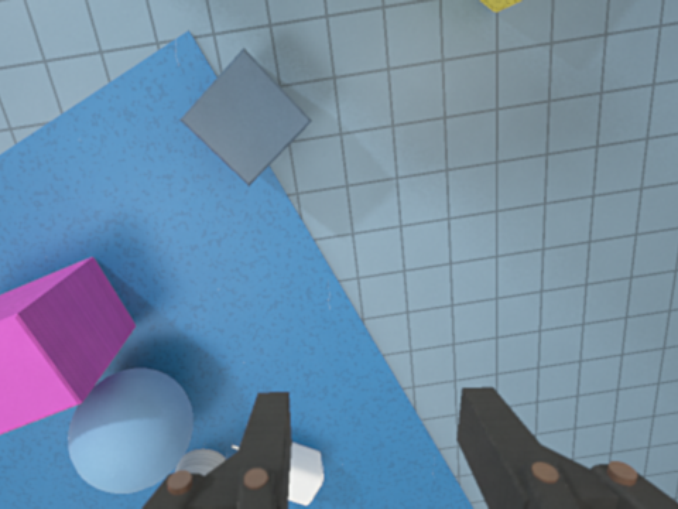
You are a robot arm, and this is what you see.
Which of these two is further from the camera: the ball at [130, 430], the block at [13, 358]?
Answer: ball
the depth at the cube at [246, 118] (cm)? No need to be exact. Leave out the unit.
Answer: 18
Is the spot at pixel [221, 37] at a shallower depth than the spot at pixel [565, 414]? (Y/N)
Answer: Y
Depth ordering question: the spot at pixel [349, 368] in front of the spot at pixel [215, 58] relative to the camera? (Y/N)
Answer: N
